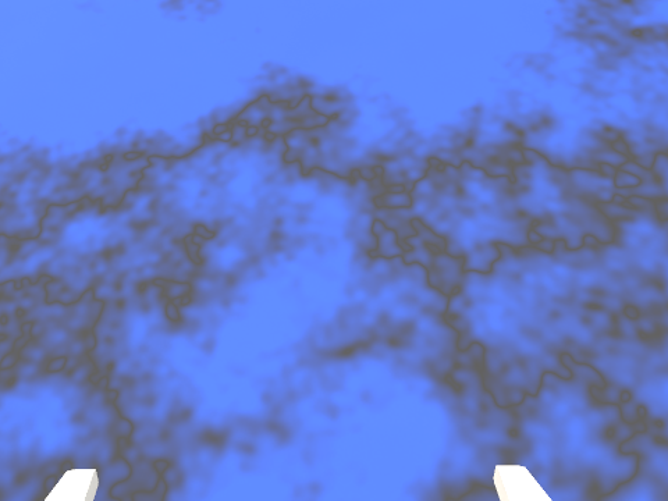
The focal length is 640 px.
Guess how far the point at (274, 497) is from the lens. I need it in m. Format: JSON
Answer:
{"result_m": 0.16}
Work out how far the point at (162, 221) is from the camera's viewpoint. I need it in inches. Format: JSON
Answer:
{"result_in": 8}
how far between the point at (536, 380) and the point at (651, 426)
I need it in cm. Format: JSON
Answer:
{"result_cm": 3}
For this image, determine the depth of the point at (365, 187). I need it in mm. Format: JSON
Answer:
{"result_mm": 208}
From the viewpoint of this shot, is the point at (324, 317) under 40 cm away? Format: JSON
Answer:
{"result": true}
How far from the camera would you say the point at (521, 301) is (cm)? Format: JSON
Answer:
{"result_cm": 19}
